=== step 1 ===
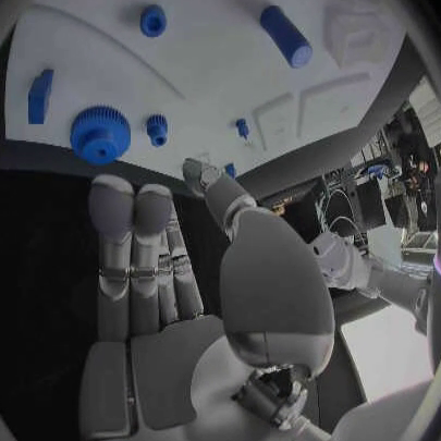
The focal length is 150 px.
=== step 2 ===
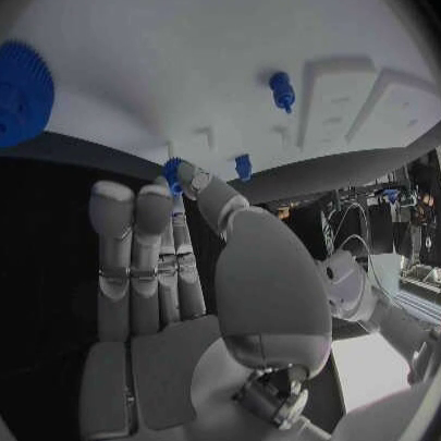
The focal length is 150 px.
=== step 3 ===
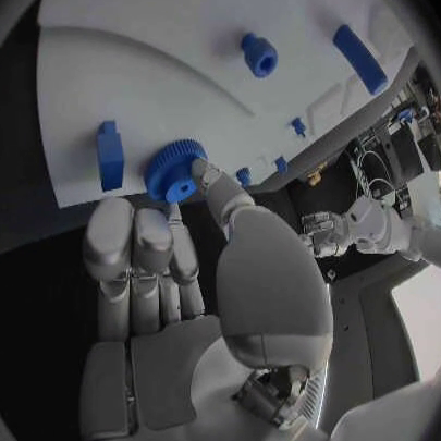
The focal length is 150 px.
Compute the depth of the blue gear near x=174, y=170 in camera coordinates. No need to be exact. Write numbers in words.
eleven centimetres
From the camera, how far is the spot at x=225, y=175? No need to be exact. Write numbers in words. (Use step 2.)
twenty-five centimetres
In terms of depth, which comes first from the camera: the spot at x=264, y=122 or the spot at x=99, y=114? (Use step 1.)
the spot at x=99, y=114
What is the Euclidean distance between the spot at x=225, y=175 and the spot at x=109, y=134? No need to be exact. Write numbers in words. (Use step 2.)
eighteen centimetres
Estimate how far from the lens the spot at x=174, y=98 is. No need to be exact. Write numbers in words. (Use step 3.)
seven centimetres
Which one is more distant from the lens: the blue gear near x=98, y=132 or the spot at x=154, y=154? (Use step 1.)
the spot at x=154, y=154
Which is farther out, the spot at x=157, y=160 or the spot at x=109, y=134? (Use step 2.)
the spot at x=157, y=160
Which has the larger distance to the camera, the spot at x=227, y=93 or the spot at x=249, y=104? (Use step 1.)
the spot at x=249, y=104
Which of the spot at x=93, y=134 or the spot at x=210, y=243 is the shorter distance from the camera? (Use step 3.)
the spot at x=93, y=134
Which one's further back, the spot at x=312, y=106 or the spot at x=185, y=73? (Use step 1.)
the spot at x=312, y=106
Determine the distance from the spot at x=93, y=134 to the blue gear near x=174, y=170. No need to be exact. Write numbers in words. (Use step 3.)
seven centimetres
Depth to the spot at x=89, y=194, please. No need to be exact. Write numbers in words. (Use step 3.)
nine centimetres
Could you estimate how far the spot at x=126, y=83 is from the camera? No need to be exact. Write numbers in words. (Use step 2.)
six centimetres
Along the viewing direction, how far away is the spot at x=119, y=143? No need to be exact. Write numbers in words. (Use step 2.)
eleven centimetres
